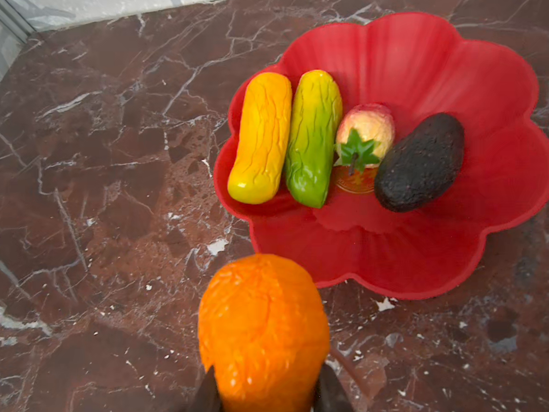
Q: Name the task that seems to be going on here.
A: Moving toy produce into or out of a bowl.
Q: Distance of the point at x=264, y=337 from the lens? In cm, please.
A: 8.3 centimeters
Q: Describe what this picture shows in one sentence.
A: A gripper holds a shiny orange object near a red flower-shaped bowl containing a yellow and a green elongated toy vegetable, a small round pale-and-red item with a green leafy top, and a dark avocado-like object, all on a brown marble-patterned surface.
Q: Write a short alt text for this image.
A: A gripper holding an orange object beside a red petal-edged bowl of fake produce.
